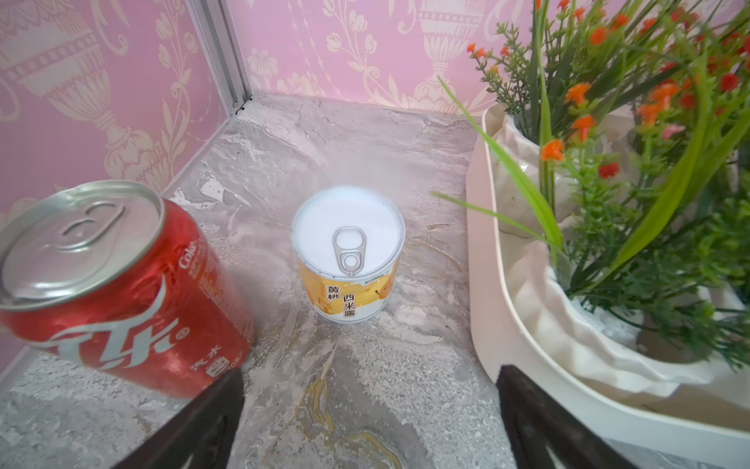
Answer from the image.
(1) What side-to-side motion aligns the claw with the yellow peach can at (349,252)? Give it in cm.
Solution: left: 1.4 cm
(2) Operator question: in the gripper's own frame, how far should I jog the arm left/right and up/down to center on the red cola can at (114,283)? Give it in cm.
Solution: left: 8.6 cm, up: 3.3 cm
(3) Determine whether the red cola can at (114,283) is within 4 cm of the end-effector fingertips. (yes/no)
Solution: no
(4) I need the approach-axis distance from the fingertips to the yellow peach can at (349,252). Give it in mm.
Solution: 79 mm
